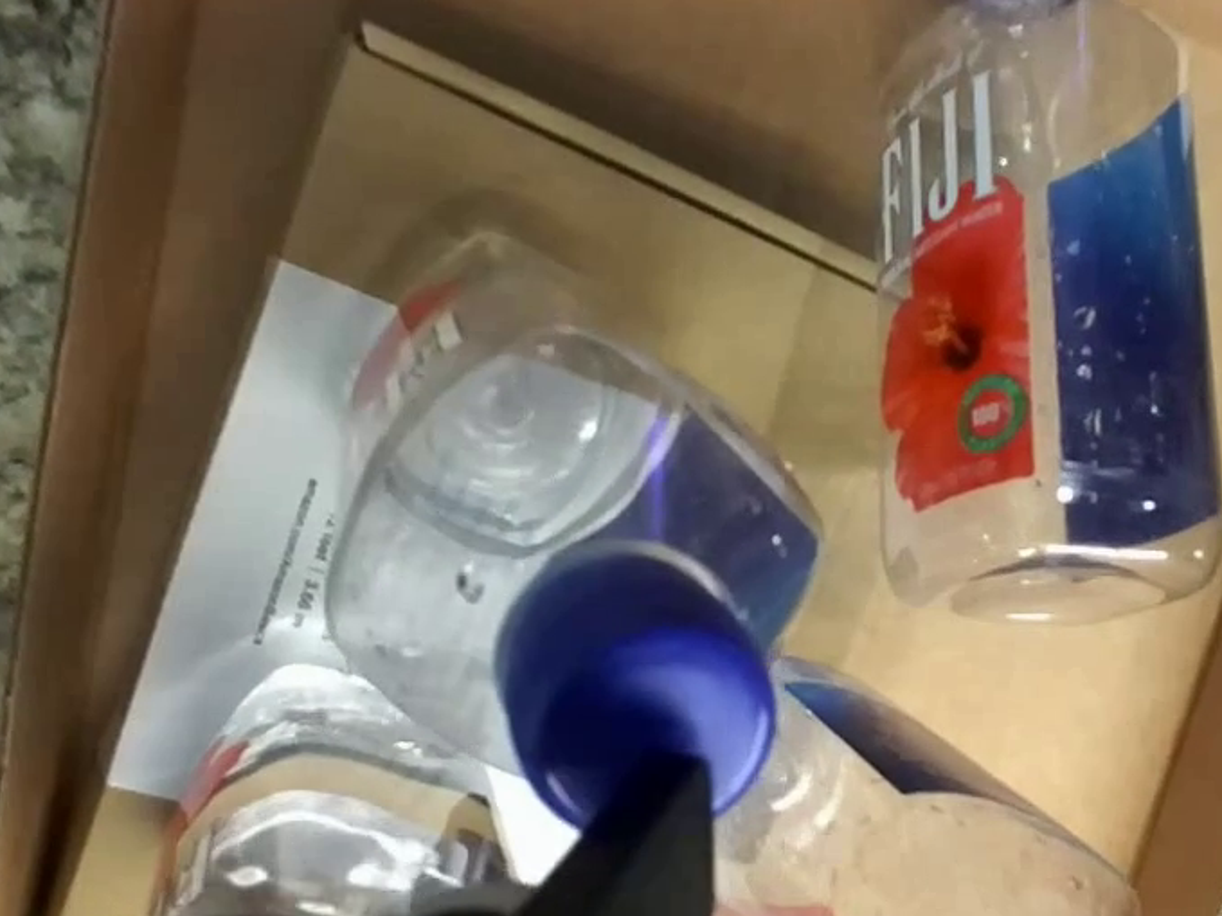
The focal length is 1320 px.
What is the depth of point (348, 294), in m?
0.29
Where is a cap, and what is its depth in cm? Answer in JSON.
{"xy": [628, 654], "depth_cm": 15.6}
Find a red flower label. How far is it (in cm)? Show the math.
Location: (956, 362)
Edge pixels: (950, 215), (959, 494)
Span in pixels = √((959 - 950)² + (494 - 215)²) = 279 px
Physical span ≈ 6.1 cm
Depth = focal length × physical span / span in pixels = 1320 × 6.1 / 279 = 28.9 cm
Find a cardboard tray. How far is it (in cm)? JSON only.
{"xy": [292, 137], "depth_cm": 30.0}
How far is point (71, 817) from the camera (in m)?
0.32
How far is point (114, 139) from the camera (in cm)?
27.4
